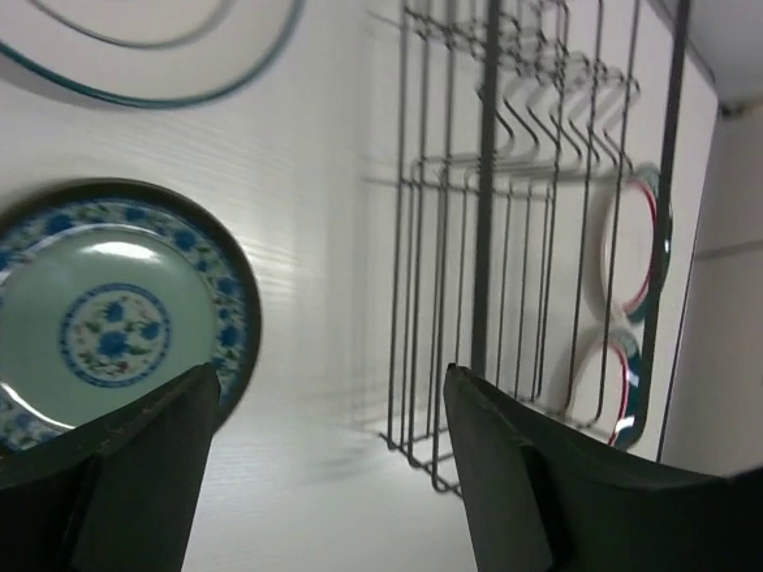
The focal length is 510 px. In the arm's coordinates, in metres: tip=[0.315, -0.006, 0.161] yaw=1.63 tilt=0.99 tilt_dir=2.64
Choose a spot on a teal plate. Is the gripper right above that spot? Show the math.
Teal plate: at (104, 287)
Going straight down, the gripper lands at: (151, 330)
Error right in the picture ≈ -0.024 m
Error up in the picture ≈ 0.023 m
Picture right, in the arm's axes = (cos(yaw), sin(yaw)) = (cos(1.63), sin(1.63)) = (-0.059, 0.998)
Picture up, in the arm's axes = (-sin(yaw), cos(yaw)) = (-0.998, -0.059)
Move = error right · picture right + error up · picture up = -0.024 · (-0.059, 0.998) + 0.023 · (-0.998, -0.059) = (-0.022, -0.025) m
Goal = tip + move = (0.315, -0.006) + (-0.022, -0.025) = (0.293, -0.031) m
Distance to move = √((-0.022)² + (-0.025)²) = 0.033 m
Lined up (within 0.02 m)? 0.033 ≥ 0.02, so no
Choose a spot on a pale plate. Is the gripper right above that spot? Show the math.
Pale plate: at (136, 52)
Going straight down, the gripper lands at: (151, 330)
Error right in the picture ≈ -0.006 m
Error up in the picture ≈ 0.139 m
Picture right, in the arm's axes = (cos(yaw), sin(yaw)) = (cos(1.63), sin(1.63)) = (-0.059, 0.998)
Picture up, in the arm's axes = (-sin(yaw), cos(yaw)) = (-0.998, -0.059)
Move = error right · picture right + error up · picture up = -0.006 · (-0.059, 0.998) + 0.139 · (-0.998, -0.059) = (-0.138, -0.014) m
Goal = tip + move = (0.315, -0.006) + (-0.138, -0.014) = (0.177, -0.020) m
Distance to move = √((-0.138)² + (-0.014)²) = 0.139 m
Lined up (within 0.02 m)? 0.139 ≥ 0.02, so no
